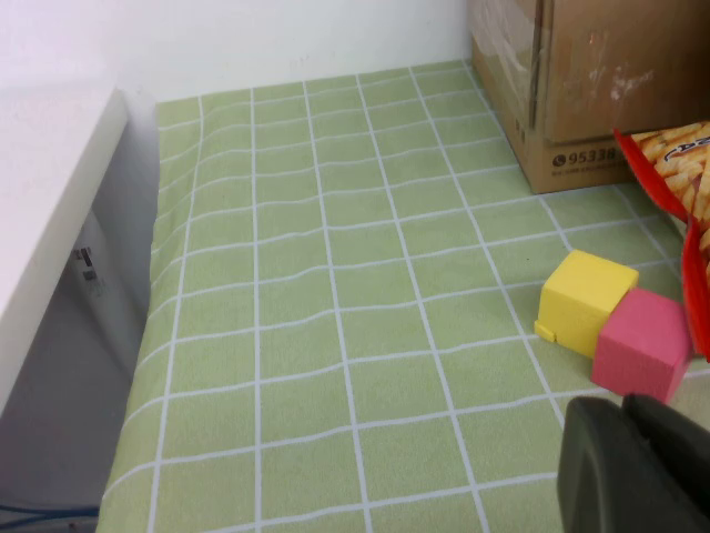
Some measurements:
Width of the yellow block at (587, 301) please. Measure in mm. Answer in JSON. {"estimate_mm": 35}
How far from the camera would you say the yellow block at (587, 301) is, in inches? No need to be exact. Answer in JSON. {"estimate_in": 13}
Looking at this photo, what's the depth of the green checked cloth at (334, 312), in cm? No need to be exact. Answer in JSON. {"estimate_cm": 40}
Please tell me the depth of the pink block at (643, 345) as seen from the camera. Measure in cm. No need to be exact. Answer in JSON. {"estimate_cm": 31}
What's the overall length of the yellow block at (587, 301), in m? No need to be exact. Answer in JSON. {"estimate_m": 0.05}
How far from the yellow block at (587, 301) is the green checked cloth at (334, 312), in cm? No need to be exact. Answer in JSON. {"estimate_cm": 14}
